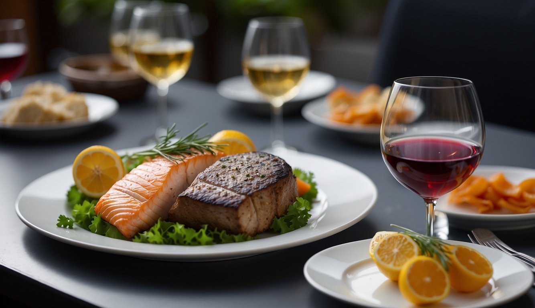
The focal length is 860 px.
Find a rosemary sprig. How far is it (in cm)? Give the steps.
Position in the image: (175, 147)
Endpoints: (121, 157), (223, 145)
Size in pixels = √((223 − 121)² + (157 − 145)²) = 103 px
Actual size ≈ 9.9 cm
Distance from the camera = focal length × actual size ÷ size in pixels = 860 × 9.9 ÷ 103 = 82.7 cm
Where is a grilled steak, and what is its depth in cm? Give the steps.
Position in the image: (237, 195)
Endpoints: (169, 214), (294, 177)
Size in pixels = √((294 − 169)² + (214 − 177)²) = 130 px
Actual size ≈ 10.9 cm
Distance from the camera = focal length × actual size ÷ size in pixels = 860 × 10.9 ÷ 130 = 72.1 cm
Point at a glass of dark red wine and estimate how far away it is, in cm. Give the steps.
Position in the image: (432, 136)
Endpoints: (428, 235), (435, 76)
Size in pixels = √((435 − 428)² + (235 − 76)²) = 159 px
Actual size ≈ 12.4 cm
Distance from the camera = focal length × actual size ÷ size in pixels = 860 × 12.4 ÷ 159 = 67.1 cm
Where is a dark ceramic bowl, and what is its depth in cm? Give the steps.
Position in the image: (103, 76)
Endpoints: (60, 65), (146, 88)
Size in pixels = √((146 − 60)² + (88 − 65)²) = 89 px
Actual size ≈ 12.7 cm
Distance from the camera = focal length × actual size ÷ size in pixels = 860 × 12.7 ÷ 89 = 122.7 cm
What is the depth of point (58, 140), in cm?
104.3
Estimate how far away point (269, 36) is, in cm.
96.6
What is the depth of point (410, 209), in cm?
80.6
